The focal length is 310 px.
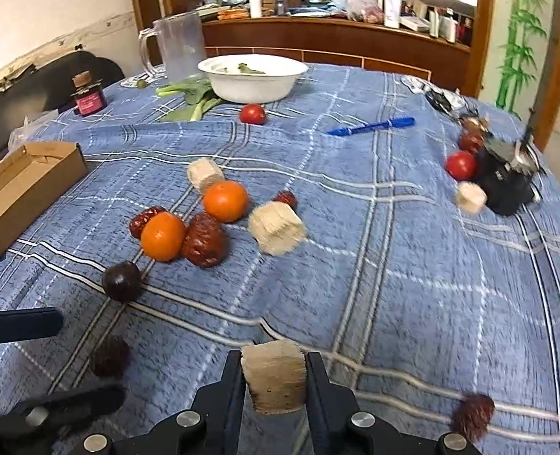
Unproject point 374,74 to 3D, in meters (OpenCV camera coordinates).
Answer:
(0.176, -0.295, 0.511)

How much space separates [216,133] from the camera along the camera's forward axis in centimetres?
33.3

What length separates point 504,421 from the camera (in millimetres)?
105

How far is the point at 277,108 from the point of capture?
1.266 ft

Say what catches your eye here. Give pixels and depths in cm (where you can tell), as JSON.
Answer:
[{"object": "tabletop", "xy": [401, 260], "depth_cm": 19.3}, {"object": "spiky dark red fruit", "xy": [472, 416], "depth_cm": 10.5}, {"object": "cardboard box", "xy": [0, 215]}, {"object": "white bowl", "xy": [253, 77], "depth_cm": 35.6}, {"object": "clear pitcher", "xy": [175, 47]}, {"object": "blue pen", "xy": [371, 126], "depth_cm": 33.7}]

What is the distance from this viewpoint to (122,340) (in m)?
0.15

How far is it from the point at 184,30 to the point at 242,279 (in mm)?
458

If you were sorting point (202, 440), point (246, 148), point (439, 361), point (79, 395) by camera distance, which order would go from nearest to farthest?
point (202, 440) → point (79, 395) → point (439, 361) → point (246, 148)

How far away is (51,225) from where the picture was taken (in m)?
0.24

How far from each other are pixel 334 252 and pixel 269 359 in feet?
0.36

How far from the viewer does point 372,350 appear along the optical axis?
148 mm

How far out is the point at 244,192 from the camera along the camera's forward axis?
0.22 meters

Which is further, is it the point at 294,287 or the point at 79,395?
the point at 294,287

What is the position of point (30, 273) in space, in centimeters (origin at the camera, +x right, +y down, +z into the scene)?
(-21.3, 2.9, 19.8)

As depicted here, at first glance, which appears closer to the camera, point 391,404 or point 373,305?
point 391,404

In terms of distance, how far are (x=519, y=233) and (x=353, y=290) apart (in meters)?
0.17

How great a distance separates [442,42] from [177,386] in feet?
3.10

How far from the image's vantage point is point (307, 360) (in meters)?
0.11
